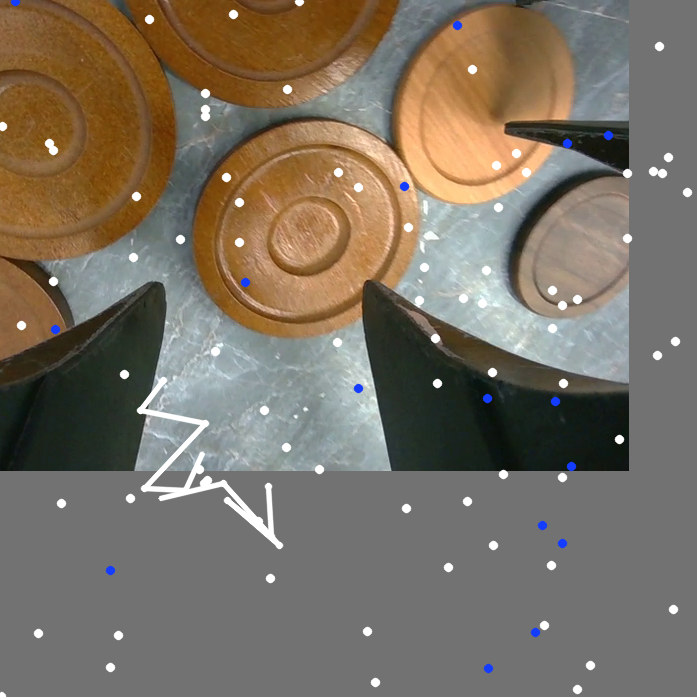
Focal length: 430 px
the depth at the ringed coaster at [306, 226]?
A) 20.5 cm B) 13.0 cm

A) 20.5 cm

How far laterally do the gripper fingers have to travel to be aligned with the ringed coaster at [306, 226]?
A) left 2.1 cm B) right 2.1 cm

B) right 2.1 cm

